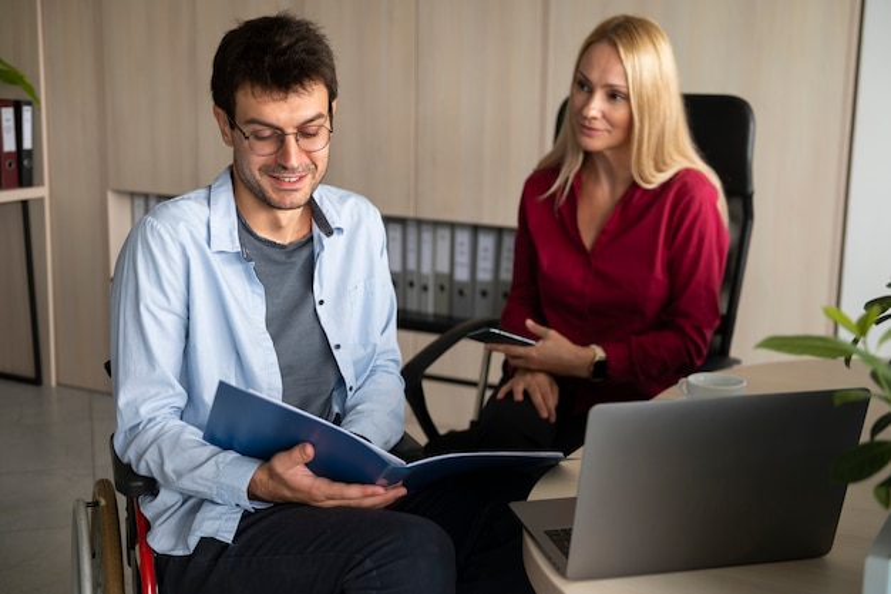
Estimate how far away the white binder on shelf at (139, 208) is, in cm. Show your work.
Endpoints: (132, 192), (134, 225)
True span ≈ 12.1 cm
Span in the image = sqrt((134 - 132)^2 + (225 - 192)^2) = 33 px
Focal length ≈ 1110 px
Distance from the camera = focal length * true span / span in the image = 1110 * 12.1 / 33 = 407.0 cm
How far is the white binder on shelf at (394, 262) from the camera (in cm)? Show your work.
Endpoints: (391, 219), (401, 310)
True span ≈ 30.6 cm
Span in the image = sqrt((401 - 391)^2 + (310 - 219)^2) = 92 px
Distance from the camera = focal length * true span / span in the image = 1110 * 30.6 / 92 = 369.2 cm
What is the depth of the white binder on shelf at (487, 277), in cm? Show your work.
Endpoints: (487, 228), (483, 317)
True span ≈ 28.5 cm
Span in the image = sqrt((487 - 483)^2 + (317 - 228)^2) = 89 px
Distance from the camera = focal length * true span / span in the image = 1110 * 28.5 / 89 = 355.4 cm
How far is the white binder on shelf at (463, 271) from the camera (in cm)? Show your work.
Endpoints: (462, 225), (461, 318)
True span ≈ 30.3 cm
Span in the image = sqrt((462 - 461)^2 + (318 - 225)^2) = 93 px
Distance from the camera = focal length * true span / span in the image = 1110 * 30.3 / 93 = 361.6 cm
